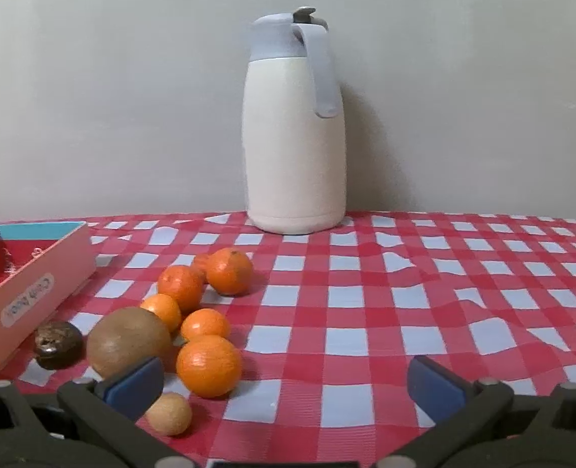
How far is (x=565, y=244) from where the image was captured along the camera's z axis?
0.399 m

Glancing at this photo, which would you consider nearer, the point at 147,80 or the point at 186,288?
the point at 186,288

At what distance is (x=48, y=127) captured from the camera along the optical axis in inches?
22.34

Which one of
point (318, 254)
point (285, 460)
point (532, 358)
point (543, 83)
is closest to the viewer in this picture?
point (285, 460)

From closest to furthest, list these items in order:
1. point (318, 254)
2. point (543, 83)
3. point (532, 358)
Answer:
point (532, 358) → point (318, 254) → point (543, 83)

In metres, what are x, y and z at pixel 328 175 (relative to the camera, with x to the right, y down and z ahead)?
(0.046, -0.068, 0.431)

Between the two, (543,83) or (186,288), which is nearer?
(186,288)

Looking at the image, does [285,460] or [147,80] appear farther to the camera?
[147,80]

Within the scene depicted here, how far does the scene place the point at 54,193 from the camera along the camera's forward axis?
24.09 inches

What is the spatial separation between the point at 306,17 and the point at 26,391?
434mm

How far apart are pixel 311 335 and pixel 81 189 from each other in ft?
1.762

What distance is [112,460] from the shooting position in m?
0.051

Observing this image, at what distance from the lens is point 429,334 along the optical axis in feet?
0.833

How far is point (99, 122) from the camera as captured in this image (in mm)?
557

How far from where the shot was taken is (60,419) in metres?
0.069

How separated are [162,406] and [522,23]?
649mm

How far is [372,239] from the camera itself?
0.424 metres

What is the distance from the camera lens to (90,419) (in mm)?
63

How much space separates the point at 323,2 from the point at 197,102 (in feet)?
0.778

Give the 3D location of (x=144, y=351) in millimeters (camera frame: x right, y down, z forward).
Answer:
(-87, 70, 208)

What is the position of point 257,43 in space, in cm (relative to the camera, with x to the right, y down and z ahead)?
(-3.4, -22.0, 39.4)

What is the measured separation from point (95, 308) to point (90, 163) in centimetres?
37.9

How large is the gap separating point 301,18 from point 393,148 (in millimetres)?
239
